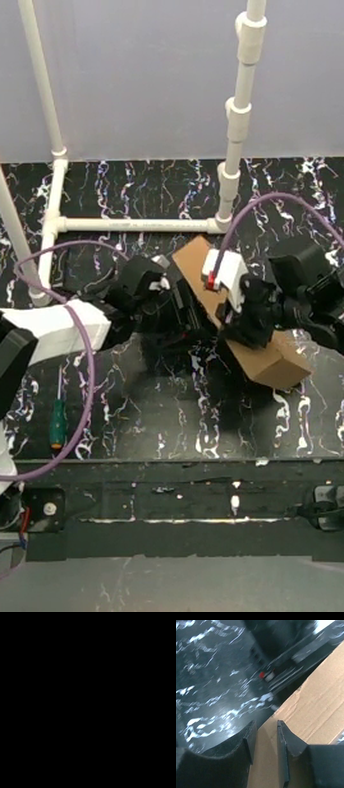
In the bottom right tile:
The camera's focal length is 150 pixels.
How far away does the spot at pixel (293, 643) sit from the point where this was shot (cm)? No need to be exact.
18 cm

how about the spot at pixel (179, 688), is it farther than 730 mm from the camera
no

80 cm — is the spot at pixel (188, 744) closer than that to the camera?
yes

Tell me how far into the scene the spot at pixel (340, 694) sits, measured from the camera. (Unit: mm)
148 mm

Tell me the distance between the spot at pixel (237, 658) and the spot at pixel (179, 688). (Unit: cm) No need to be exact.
13 cm

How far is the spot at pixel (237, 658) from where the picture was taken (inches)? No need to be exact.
13 in

